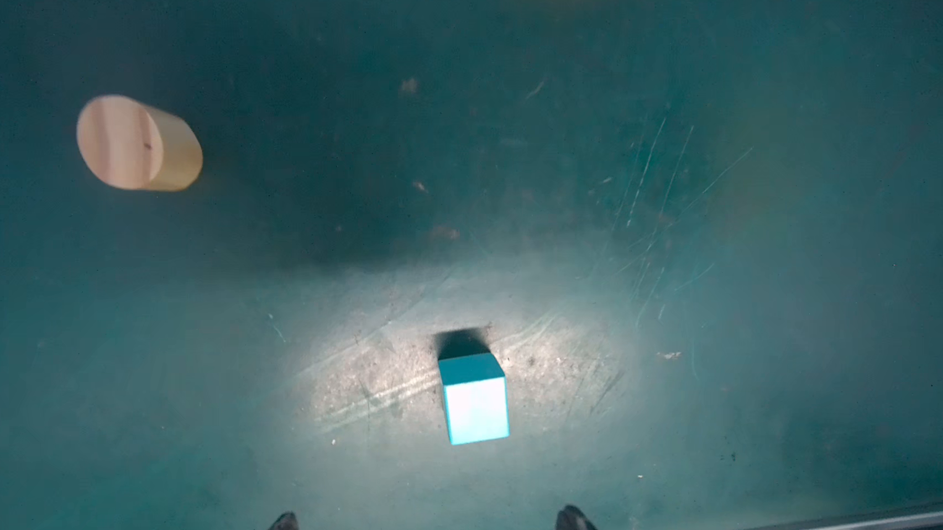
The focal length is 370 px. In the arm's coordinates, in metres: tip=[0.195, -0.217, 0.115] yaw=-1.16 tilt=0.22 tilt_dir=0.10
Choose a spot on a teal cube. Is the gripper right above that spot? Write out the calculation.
Teal cube: pixel (472, 375)
Going straight down, the gripper lands at: (408, 360)
Gap right in the image ≈ 0.029 m
Gap up in the image ≈ 0.002 m
Image right, in the arm's axes = (cos(yaw), sin(yaw)) = (cos(-1.16), sin(-1.16)) = (0.399, -0.917)
Image up, in the arm's axes = (-sin(yaw), cos(yaw)) = (0.917, 0.399)
Move = gap right × image right + gap up × image up = 0.029 × (0.399, -0.917) + 0.002 × (0.917, 0.399) = (0.013, -0.026) m
Goal = tip + move = (0.195, -0.217) + (0.013, -0.026) = (0.208, -0.243) m
Distance to move = √(0.013² + (-0.026)²) = 0.029 m
Lined up (within 0.02 m)? 0.029 ≥ 0.02, so no
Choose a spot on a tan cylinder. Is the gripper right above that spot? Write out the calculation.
Tan cylinder: pixel (140, 150)
Going straight down, the gripper lands at: (408, 360)
Gap right in the image ≈ -0.100 m
Gap up in the image ≈ 0.093 m
Image right, in the arm's axes = (cos(yaw), sin(yaw)) = (cos(-1.16), sin(-1.16)) = (0.399, -0.917)
Image up, in the arm's axes = (-sin(yaw), cos(yaw)) = (0.917, 0.399)
Move = gap right × image right + gap up × image up = -0.100 × (0.399, -0.917) + 0.093 × (0.917, 0.399) = (0.045, 0.129) m
Goal = tip + move = (0.195, -0.217) + (0.045, 0.129) = (0.240, -0.088) m
Distance to move = √(0.045² + 0.129²) = 0.137 m
Lined up (within 0.02 m)? 0.137 ≥ 0.02, so no
